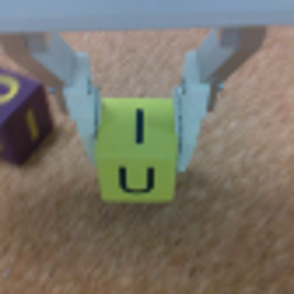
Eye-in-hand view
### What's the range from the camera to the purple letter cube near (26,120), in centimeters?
19.2 centimeters

